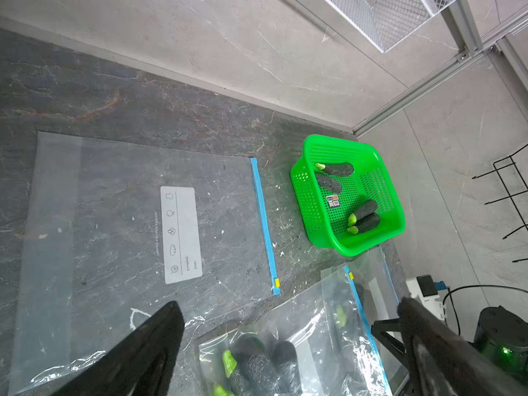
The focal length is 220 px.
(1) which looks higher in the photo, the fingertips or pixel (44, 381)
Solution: the fingertips
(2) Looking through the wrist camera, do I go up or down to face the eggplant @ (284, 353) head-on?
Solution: down
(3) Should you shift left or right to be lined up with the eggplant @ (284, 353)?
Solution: left
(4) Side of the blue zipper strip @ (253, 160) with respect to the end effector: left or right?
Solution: left
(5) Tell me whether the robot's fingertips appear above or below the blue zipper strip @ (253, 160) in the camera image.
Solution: below
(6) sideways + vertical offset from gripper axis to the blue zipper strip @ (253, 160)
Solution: left: 8.3 cm / down: 8.0 cm
